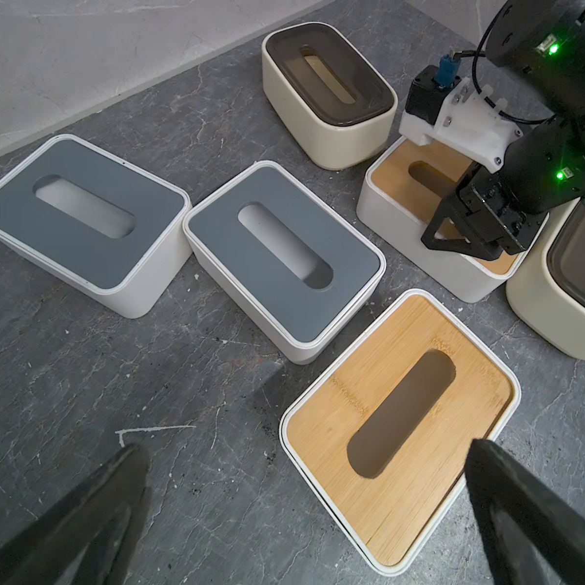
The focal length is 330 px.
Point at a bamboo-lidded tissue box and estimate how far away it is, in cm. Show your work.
Position in the image: (418, 391)
Edge pixels: (327, 509), (487, 346)
Size in the image = sqrt((487 - 327)**2 + (509 - 346)**2) = 228 px
Real size ~ 17.8 cm
Depth = focal length * real size / size in the image = 330 * 17.8 / 228 = 25.8 cm
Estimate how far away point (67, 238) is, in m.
0.303
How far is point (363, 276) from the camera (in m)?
0.305
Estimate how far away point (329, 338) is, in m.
0.300
